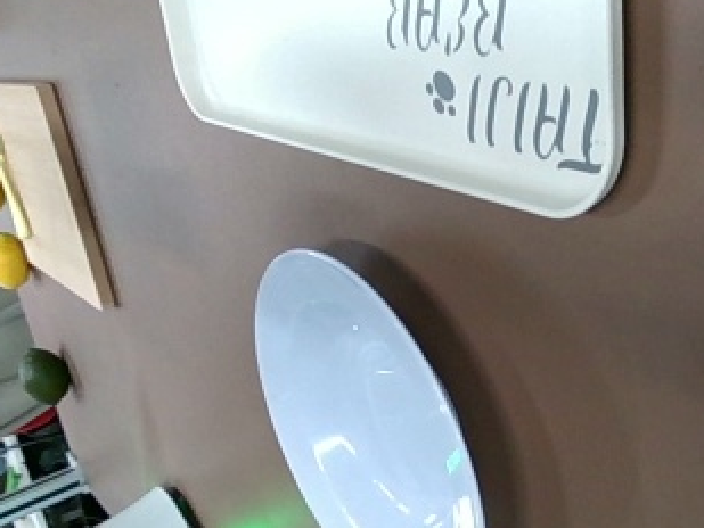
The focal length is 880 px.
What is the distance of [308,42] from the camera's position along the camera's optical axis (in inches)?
18.18

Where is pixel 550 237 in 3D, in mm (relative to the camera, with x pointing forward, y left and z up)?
(348, -80, 10)

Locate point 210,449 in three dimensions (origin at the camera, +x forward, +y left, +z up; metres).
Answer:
(0.853, 0.131, -0.176)

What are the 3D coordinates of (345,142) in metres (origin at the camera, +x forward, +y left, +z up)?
(0.458, 0.002, 0.062)

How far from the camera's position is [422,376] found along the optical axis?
43.8cm

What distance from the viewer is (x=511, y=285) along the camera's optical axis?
14.88 inches

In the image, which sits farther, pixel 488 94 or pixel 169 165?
pixel 169 165

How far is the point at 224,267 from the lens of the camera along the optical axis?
67.3cm

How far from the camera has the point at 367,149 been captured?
43.9 centimetres

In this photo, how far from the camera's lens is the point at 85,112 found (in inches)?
33.79

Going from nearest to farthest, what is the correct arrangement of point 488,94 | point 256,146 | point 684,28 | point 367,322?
point 684,28, point 488,94, point 367,322, point 256,146

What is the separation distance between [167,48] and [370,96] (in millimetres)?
260

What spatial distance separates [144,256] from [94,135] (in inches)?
4.73

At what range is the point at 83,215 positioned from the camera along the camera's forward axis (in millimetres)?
958

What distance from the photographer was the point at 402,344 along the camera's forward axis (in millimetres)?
416

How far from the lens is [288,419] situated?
570 millimetres

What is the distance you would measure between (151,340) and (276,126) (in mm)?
447

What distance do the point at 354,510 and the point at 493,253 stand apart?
233 mm

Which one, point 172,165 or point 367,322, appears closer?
point 367,322

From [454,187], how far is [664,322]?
10.9 cm

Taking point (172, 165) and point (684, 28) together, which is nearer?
point (684, 28)

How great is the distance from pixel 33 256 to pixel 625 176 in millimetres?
1044

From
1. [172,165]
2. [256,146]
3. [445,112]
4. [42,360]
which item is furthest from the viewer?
[42,360]
